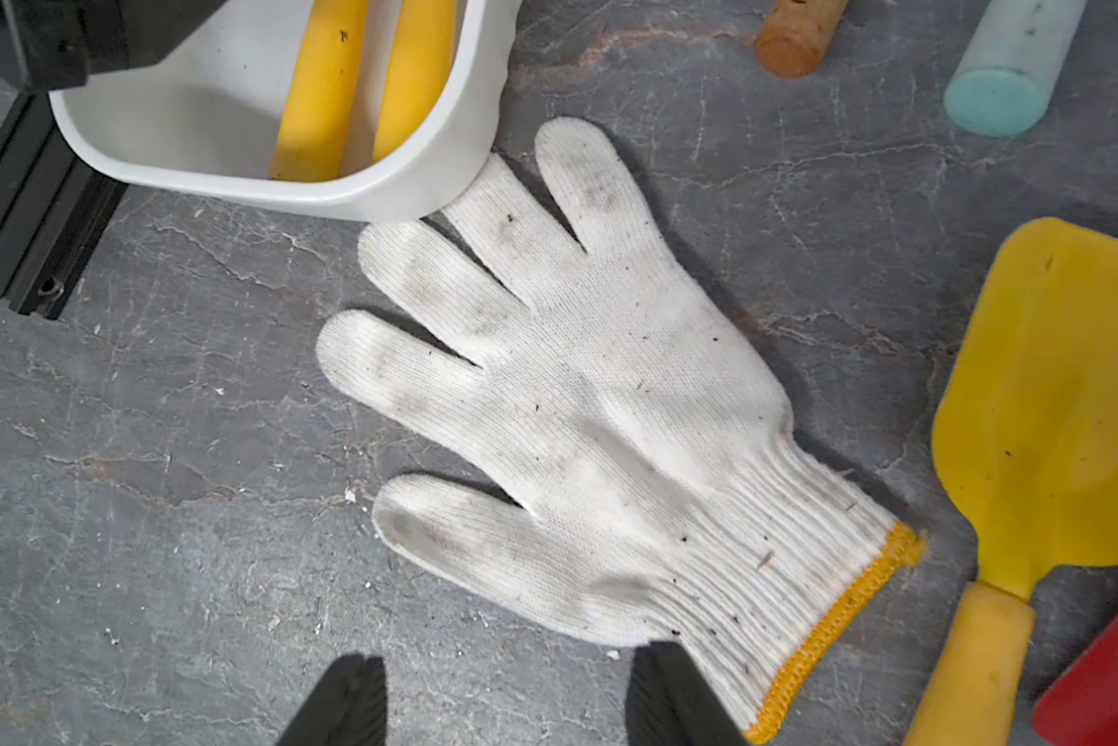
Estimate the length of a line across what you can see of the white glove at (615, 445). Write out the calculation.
Actual size ≈ 12.8 cm
Edges: (446, 578), (747, 343)
Size in the image = √((747 − 446)² + (578 − 343)²) = 382 px
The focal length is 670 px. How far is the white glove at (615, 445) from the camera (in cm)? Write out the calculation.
Depth = focal length × actual size / size in the image = 670 × 12.8 / 382 = 22.5 cm
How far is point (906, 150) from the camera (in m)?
0.231
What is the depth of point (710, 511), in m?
0.221
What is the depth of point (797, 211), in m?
0.236
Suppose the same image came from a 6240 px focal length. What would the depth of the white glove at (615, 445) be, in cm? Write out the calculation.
Depth = focal length × actual size / size in the image = 6240 × 12.8 / 382 = 209.1 cm
